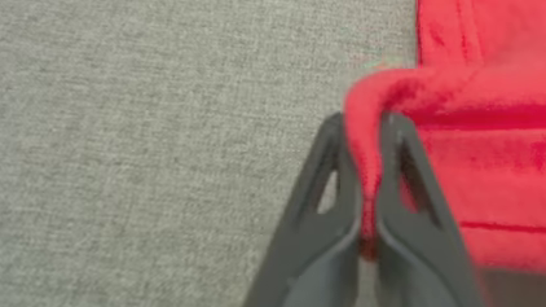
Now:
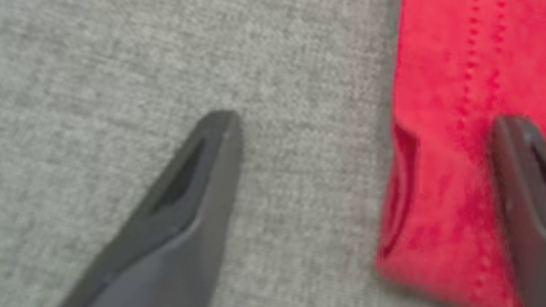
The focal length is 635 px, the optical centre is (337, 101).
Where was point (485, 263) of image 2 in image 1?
moved
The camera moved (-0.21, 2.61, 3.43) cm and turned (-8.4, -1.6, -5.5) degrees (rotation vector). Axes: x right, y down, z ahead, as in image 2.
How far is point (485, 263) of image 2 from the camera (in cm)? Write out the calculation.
In image 1: it moved, so can't triangulate
Depth ≈ 9.0 cm
